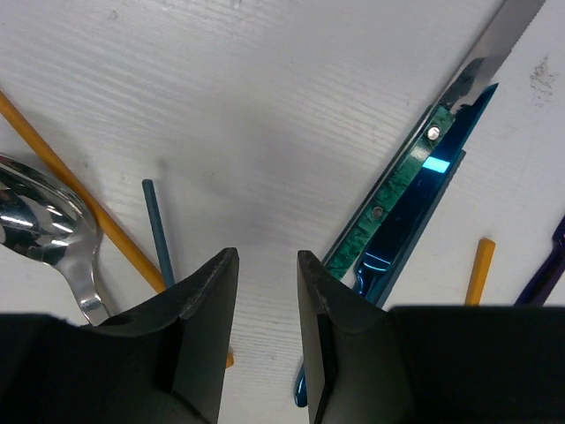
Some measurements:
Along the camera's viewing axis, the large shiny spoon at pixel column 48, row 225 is 14.8 centimeters out.
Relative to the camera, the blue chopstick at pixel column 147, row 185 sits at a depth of 15.0 centimeters.
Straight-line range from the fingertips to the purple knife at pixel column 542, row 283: 19.4 centimeters.
